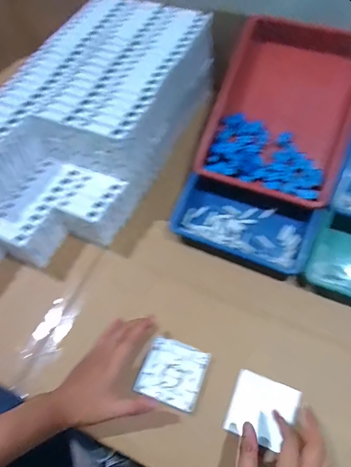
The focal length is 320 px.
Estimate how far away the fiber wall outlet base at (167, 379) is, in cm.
48.8
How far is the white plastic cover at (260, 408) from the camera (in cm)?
46.1
